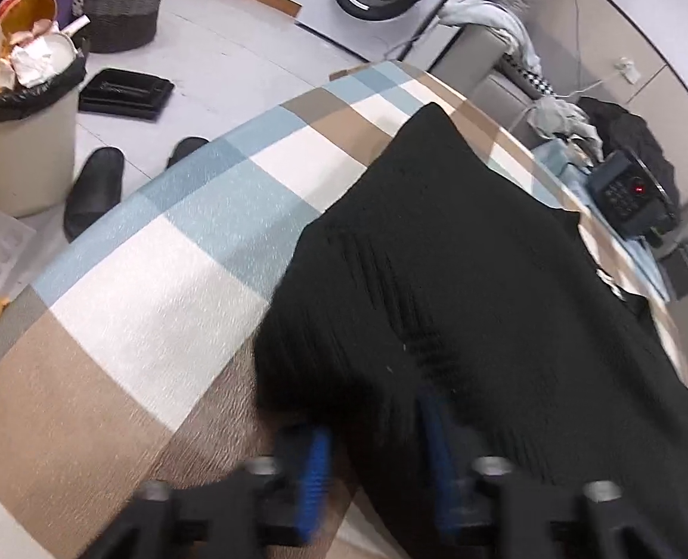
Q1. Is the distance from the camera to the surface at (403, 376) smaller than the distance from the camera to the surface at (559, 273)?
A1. Yep.

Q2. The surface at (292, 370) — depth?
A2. 11.9 centimetres.

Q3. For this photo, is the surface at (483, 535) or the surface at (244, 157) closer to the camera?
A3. The surface at (483, 535).

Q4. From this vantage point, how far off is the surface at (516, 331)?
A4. 19.1 centimetres.

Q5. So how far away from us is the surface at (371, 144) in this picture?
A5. 27.9 centimetres.

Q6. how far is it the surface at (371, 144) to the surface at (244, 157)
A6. 11.1 centimetres.

